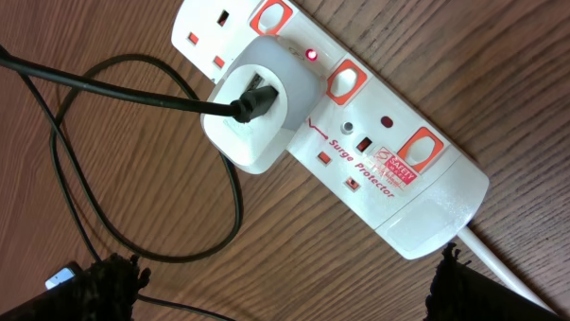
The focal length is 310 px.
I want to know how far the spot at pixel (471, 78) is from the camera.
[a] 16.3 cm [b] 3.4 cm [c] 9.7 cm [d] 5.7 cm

a

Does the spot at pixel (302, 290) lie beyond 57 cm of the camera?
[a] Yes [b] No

b

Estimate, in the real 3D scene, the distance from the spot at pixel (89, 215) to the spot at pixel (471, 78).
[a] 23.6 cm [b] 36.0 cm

b

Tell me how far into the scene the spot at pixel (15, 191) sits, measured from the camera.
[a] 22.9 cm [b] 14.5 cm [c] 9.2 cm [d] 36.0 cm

d

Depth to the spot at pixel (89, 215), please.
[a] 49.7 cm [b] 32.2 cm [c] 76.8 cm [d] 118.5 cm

b

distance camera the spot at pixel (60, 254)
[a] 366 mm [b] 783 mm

a

